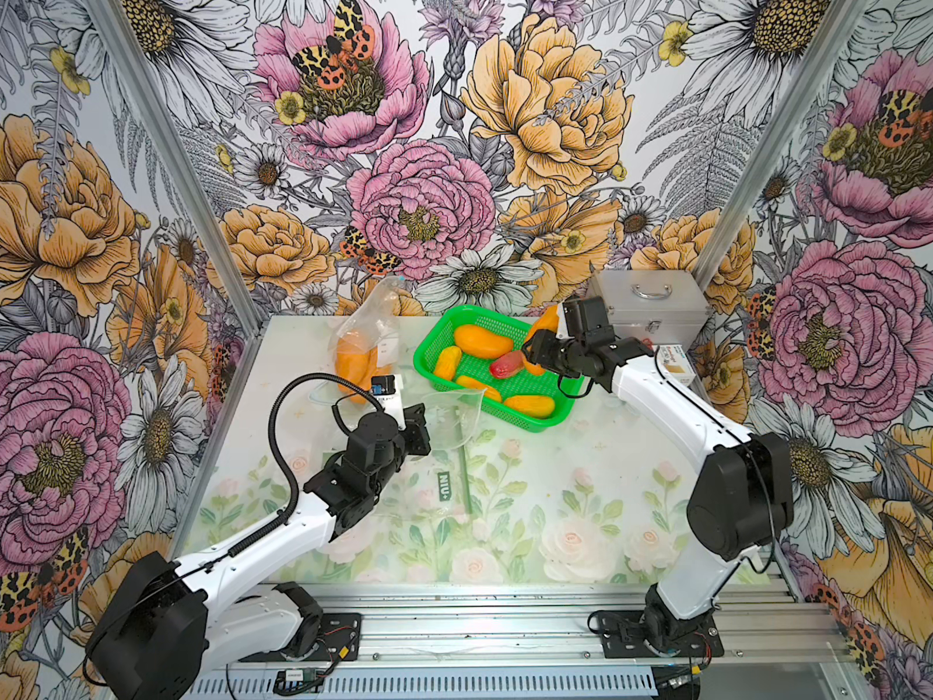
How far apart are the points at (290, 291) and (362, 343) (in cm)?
41.1
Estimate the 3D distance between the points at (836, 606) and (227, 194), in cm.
142.7
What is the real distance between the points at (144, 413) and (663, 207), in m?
1.168
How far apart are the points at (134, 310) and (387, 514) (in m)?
0.605
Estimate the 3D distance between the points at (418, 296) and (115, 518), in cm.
80.3
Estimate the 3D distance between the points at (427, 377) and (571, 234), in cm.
48.9
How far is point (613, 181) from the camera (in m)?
0.968
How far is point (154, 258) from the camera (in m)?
0.860
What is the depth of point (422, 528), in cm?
87.7
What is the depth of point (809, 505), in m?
0.825
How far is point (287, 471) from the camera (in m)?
0.605
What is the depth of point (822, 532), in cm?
79.8
